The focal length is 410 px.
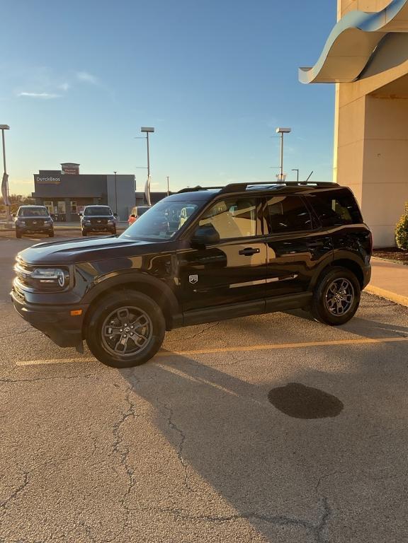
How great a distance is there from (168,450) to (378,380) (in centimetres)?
228

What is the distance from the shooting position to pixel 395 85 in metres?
11.5

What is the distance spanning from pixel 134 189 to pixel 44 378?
5021cm

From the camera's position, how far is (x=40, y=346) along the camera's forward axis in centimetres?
505

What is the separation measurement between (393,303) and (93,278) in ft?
17.5

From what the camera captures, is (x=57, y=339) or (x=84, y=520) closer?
(x=84, y=520)

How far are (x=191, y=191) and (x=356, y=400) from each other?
10.8 feet

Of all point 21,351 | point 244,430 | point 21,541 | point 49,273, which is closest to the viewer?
point 21,541

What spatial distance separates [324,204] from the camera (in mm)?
5688

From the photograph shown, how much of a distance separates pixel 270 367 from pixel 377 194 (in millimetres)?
10018

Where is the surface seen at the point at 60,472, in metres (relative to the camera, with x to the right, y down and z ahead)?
(-0.93, 1.31, 2.68)

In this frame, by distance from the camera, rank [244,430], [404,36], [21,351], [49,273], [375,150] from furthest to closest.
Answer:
1. [375,150]
2. [404,36]
3. [21,351]
4. [49,273]
5. [244,430]

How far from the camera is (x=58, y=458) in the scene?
2.84m

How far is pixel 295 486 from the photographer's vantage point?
8.29 ft

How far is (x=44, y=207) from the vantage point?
974 inches

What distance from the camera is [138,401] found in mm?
3658

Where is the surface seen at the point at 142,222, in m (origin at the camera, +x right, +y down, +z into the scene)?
(-0.81, -0.65, 5.48)

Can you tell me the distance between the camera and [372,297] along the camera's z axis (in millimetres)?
7633

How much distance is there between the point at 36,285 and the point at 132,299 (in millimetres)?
975

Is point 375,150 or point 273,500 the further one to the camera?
point 375,150

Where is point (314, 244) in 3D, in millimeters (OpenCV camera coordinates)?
(1460, -362, 5465)

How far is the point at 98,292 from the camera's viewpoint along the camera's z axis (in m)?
4.14

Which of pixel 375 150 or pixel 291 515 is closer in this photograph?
pixel 291 515
